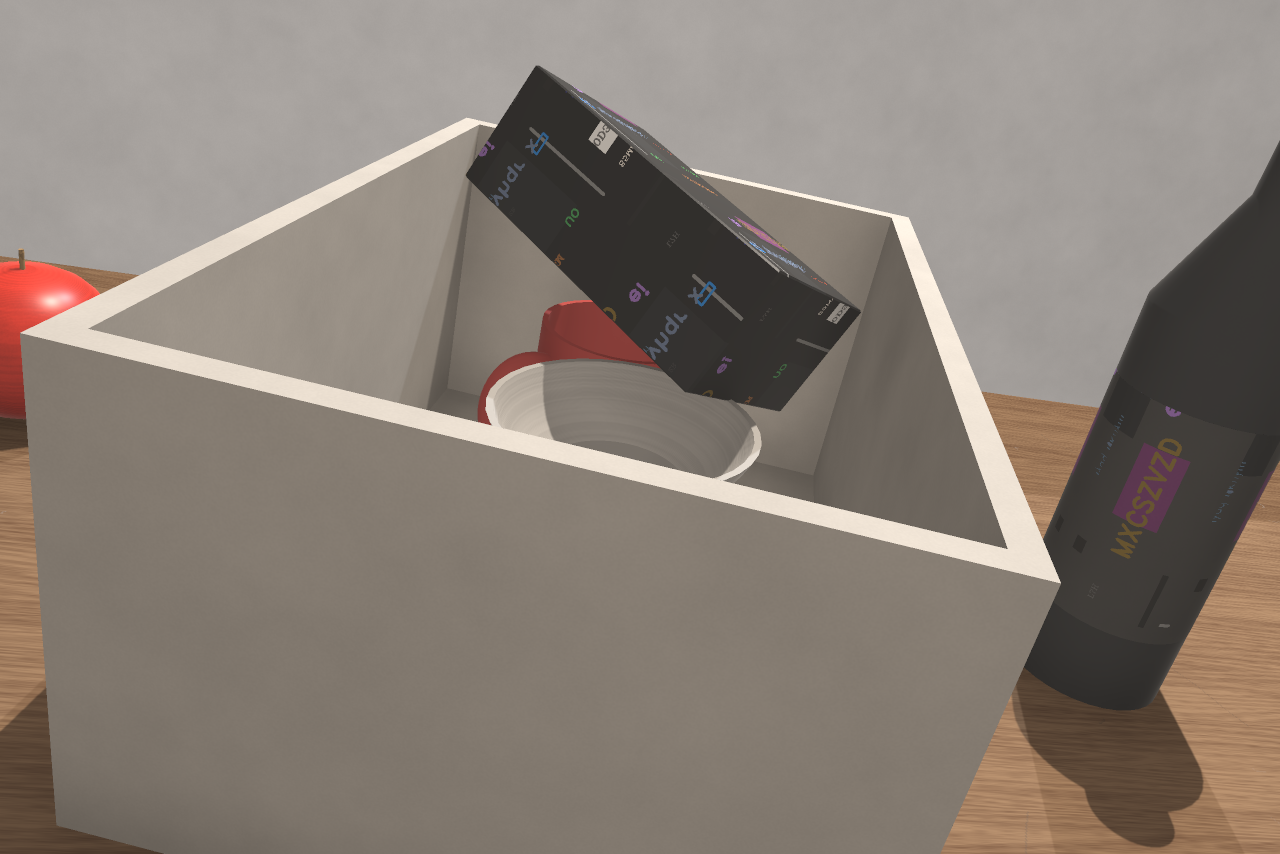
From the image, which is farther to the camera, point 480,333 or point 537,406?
point 480,333

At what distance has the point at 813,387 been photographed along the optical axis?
625 millimetres

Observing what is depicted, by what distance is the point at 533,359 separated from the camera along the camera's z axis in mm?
535

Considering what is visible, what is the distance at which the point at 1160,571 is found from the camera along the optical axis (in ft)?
1.507

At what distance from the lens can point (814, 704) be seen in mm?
268

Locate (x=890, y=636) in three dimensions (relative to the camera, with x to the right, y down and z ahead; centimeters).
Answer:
(6.2, 5.2, 25.6)

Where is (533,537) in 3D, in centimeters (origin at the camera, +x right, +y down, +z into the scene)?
(-2.7, 2.8, 25.9)

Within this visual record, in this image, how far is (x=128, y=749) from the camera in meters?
0.310

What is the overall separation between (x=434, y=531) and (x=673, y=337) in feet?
0.619

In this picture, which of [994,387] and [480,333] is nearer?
[480,333]

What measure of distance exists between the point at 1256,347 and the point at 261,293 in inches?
15.08

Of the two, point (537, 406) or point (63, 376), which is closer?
point (63, 376)

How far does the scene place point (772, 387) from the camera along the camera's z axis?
1.567 ft

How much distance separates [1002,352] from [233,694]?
0.789 metres

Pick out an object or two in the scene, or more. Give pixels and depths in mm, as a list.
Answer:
- box (659, 248): 434 mm

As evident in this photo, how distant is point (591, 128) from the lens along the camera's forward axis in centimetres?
45.7

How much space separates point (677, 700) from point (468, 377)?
1.352ft

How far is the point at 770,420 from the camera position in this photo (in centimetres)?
63.8
